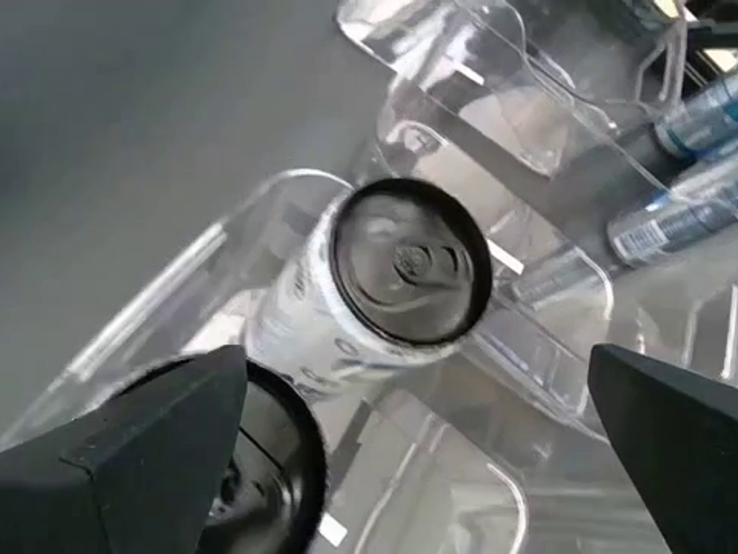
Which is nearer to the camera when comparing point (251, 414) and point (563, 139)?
point (251, 414)

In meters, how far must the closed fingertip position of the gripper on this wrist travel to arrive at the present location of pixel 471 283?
0.047

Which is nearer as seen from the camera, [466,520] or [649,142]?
[466,520]

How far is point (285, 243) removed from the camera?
0.309 metres

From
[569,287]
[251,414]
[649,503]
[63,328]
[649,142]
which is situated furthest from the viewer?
[649,142]

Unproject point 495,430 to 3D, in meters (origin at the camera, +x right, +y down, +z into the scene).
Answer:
(0.083, 0.100, 0.322)

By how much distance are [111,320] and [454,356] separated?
0.671 feet

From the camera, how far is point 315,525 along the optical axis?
106 millimetres

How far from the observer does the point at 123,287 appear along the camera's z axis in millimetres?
263

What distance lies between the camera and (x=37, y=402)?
230 mm

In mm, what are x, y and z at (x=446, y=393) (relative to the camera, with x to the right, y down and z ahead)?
(50, 74, 317)

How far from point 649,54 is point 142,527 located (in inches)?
27.05

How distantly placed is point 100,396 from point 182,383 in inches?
7.42

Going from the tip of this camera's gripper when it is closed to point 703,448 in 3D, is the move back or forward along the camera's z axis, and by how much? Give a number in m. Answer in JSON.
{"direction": "back", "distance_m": 0.034}

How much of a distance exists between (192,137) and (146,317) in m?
0.117

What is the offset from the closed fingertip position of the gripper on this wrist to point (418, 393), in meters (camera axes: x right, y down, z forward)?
(0.020, 0.052, 0.199)

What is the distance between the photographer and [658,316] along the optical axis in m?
0.366

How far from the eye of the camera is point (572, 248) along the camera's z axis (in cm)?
41.1

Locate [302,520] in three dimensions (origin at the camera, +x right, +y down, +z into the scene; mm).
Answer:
(-14, 52, 105)

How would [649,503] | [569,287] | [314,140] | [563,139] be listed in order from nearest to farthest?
[649,503] → [314,140] → [569,287] → [563,139]

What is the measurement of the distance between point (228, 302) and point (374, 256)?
16.8 centimetres

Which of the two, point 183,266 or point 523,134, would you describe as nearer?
point 183,266

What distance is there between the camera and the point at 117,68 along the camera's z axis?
0.303 meters

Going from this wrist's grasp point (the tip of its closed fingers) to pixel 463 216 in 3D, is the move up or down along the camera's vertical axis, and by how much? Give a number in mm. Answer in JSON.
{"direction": "up", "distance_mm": 39}

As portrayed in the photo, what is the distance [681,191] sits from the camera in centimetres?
37.4

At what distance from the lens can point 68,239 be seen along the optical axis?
25.9 cm
